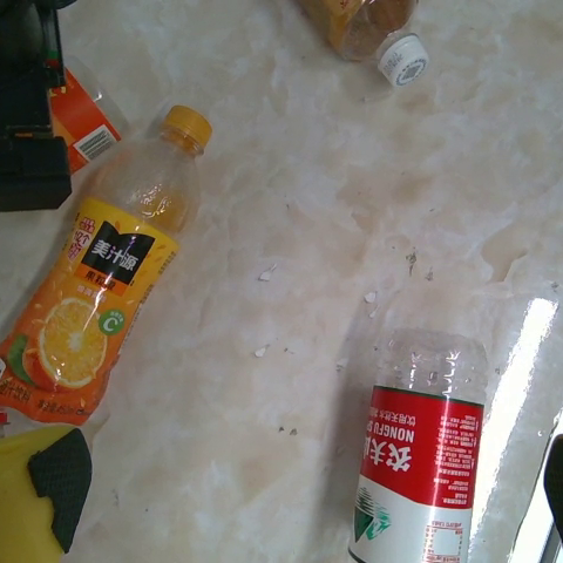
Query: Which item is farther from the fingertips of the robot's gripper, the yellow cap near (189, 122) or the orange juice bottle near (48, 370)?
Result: the yellow cap
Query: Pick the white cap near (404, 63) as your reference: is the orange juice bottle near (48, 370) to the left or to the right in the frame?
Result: left
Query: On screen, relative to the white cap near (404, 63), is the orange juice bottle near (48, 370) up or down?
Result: down
